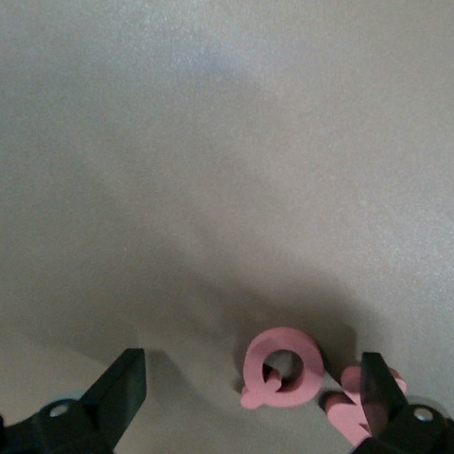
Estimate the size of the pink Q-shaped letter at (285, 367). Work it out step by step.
True size: about 3.2 cm
Edges: (243, 367), (323, 367)
Size in pixels = 323 - 243 = 80 px
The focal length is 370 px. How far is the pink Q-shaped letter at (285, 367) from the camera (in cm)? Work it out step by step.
Depth = focal length * true size / size in pixels = 370 * 3.2 / 80 = 14.8 cm
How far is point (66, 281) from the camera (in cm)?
14.7
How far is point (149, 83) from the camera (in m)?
0.135
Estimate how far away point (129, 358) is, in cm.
14.2
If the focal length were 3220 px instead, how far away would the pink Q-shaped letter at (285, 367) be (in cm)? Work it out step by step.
Depth = focal length * true size / size in pixels = 3220 * 3.2 / 80 = 128.8 cm
